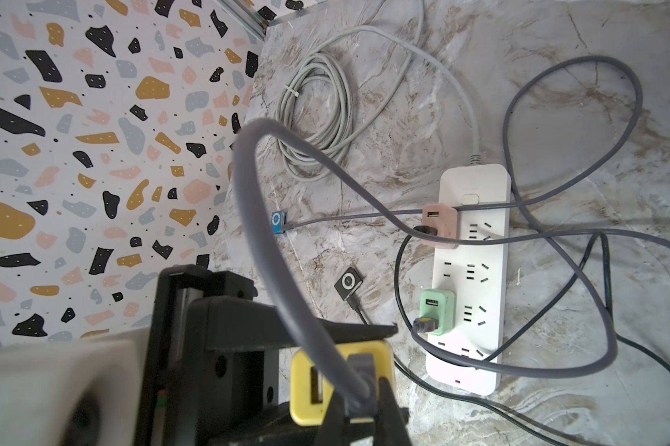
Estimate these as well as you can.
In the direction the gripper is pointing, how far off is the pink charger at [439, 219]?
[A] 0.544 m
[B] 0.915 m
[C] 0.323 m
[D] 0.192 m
D
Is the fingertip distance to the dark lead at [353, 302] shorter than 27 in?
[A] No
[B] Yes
B
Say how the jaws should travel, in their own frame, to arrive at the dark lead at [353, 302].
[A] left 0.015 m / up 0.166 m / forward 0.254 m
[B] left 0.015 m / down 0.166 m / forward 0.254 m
B
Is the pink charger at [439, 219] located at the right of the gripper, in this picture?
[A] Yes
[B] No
A
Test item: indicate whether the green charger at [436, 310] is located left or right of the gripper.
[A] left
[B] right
B
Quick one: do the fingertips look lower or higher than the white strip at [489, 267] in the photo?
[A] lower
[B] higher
A
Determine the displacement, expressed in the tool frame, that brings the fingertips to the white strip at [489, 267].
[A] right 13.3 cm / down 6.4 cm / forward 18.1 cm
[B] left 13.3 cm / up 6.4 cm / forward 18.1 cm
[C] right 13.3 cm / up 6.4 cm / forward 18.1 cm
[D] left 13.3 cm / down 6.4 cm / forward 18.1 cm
A
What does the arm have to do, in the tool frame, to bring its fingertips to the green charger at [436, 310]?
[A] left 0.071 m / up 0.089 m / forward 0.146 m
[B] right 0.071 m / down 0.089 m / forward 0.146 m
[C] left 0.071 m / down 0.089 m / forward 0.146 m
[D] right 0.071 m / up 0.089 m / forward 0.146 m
B
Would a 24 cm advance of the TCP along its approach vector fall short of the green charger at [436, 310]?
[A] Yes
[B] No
B
